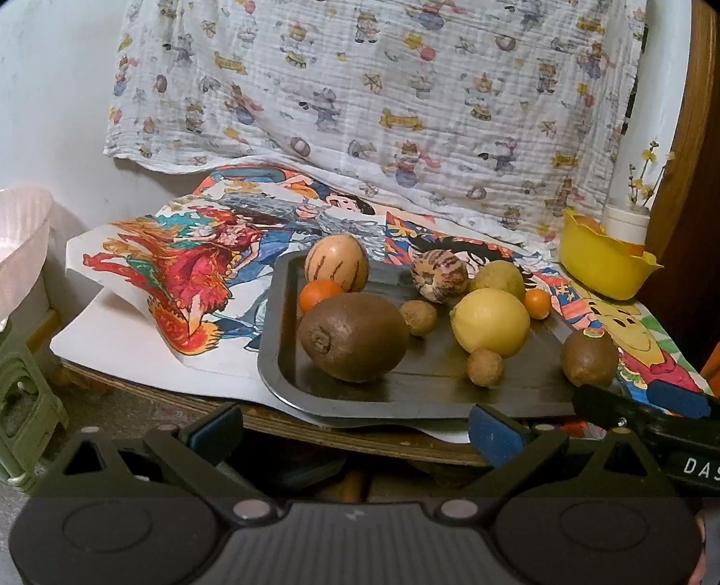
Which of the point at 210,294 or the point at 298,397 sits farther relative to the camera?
the point at 210,294

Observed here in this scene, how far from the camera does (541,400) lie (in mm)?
229

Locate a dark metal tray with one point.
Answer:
(429, 376)

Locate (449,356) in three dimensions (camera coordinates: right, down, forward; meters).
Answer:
(0.066, 0.047, 0.255)

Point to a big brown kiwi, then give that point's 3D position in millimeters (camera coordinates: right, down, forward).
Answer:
(355, 338), at (-2, 23, 178)

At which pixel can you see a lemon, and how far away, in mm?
(490, 322), 237 mm

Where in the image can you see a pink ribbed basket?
(4, 257)

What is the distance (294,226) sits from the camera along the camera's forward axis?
16.08 inches

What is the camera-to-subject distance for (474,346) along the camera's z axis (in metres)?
0.241

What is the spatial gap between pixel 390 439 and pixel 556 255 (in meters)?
0.555

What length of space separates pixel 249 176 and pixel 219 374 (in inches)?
16.23

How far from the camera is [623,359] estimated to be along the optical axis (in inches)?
11.58

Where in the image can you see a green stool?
[14,400]

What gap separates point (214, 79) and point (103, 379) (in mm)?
549

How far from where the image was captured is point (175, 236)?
307 mm

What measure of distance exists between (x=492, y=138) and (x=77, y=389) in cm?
117.1

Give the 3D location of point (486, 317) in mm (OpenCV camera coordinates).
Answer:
(89, 17, 239)

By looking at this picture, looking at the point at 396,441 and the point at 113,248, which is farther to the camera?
the point at 113,248

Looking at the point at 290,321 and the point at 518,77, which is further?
the point at 518,77

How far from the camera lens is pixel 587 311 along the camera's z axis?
362 millimetres

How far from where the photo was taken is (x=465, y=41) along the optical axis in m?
0.453

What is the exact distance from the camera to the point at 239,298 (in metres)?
0.263
